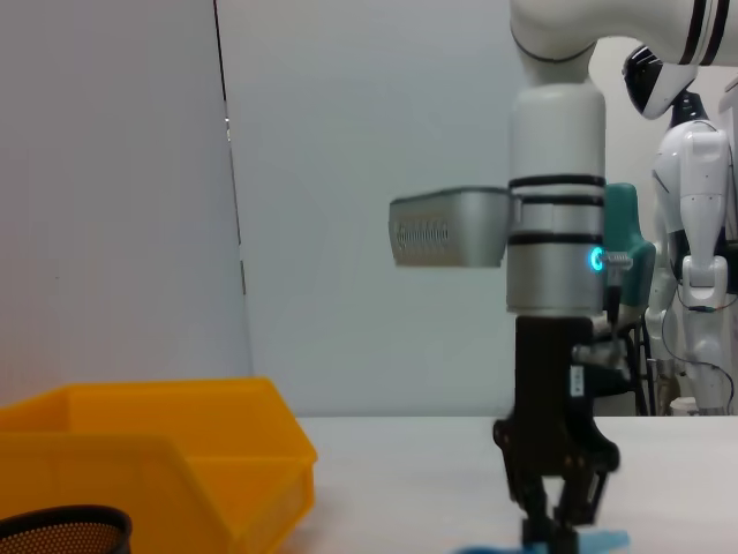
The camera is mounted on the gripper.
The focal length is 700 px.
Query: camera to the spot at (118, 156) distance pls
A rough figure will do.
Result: It's roughly 67 cm from the lens.
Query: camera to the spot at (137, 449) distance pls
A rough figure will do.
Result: It's roughly 41 cm from the lens.
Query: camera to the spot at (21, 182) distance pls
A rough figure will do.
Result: It's roughly 55 cm from the lens.
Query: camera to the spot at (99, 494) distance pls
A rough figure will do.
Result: It's roughly 43 cm from the lens.
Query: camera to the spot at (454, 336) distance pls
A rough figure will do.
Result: It's roughly 83 cm from the lens.
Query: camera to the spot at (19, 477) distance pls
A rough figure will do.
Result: It's roughly 44 cm from the lens.
